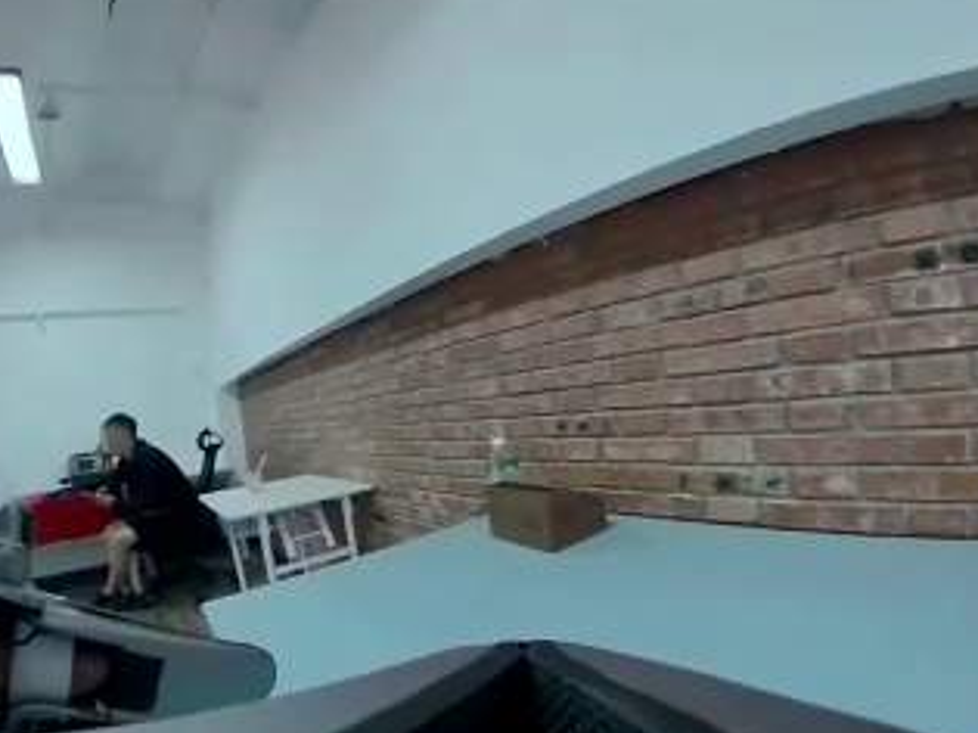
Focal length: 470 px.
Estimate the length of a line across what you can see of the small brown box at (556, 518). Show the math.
Real size ≈ 23.8 cm
Edge pixels: (489, 518), (606, 518)
Size in pixels = 606 - 489 = 117 px
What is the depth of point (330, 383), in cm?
212.9
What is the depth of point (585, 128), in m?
0.82
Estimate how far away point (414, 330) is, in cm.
155.8
